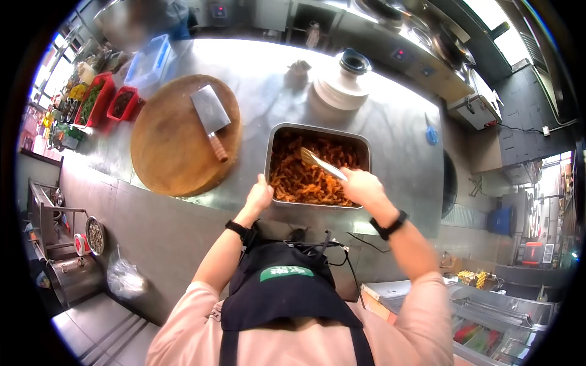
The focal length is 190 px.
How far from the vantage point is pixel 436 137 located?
2.854 ft

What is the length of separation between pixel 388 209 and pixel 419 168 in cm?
61.8

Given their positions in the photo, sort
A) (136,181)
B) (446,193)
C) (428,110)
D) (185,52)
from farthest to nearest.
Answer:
(446,193) → (428,110) → (185,52) → (136,181)

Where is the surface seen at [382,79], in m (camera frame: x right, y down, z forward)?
(0.465, -0.610, 0.916)

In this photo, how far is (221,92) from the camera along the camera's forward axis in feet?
1.927

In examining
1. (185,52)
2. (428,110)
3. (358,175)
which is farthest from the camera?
(428,110)

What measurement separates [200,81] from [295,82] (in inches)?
15.93

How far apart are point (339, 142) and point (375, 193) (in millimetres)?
337

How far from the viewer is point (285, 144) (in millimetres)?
622

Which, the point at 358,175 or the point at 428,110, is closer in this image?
the point at 358,175

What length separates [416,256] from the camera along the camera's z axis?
12.51 inches

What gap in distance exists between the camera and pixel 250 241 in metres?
0.461

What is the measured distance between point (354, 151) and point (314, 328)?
24.16 inches

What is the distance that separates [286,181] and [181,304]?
49.0 centimetres

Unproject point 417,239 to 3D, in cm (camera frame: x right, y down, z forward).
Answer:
(23.3, 11.7, 32.2)

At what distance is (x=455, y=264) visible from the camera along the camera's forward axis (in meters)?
1.811

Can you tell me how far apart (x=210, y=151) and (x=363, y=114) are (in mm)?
652

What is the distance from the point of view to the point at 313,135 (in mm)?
647

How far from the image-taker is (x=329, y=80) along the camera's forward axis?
678 mm

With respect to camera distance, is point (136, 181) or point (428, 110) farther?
point (428, 110)

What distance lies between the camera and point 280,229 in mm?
1418

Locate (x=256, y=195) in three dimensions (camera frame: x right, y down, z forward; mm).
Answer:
(-126, 33, 489)

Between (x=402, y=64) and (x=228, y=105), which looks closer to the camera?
(x=228, y=105)
